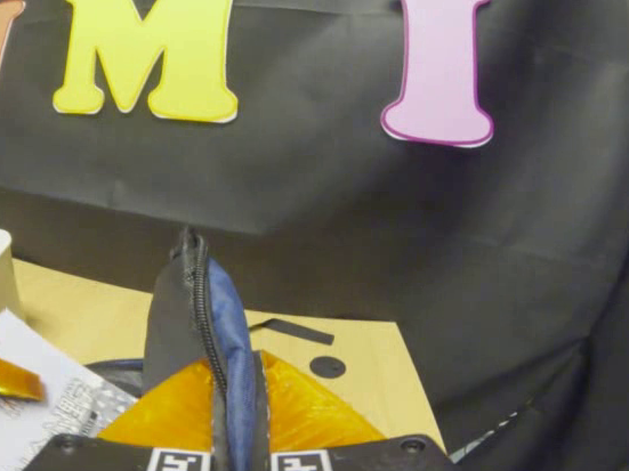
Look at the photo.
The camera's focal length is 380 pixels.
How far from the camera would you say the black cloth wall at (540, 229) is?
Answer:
20.9in.
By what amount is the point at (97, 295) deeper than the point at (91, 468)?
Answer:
21.5in.
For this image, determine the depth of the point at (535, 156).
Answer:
19.4in.
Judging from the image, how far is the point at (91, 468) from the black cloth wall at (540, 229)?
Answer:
25.0in.
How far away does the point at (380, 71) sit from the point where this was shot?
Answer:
18.2in.
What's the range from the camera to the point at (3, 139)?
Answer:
20.6in.
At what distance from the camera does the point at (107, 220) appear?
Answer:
22.3in.
